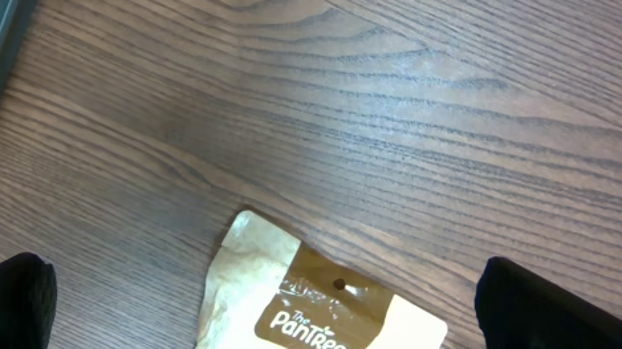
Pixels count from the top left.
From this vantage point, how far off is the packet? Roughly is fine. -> Roughly 0.26 m from the viewpoint.
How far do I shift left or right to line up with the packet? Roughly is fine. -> 0.02 m right.
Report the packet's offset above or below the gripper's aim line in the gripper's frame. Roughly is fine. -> Moving 0.14 m down aligns it.
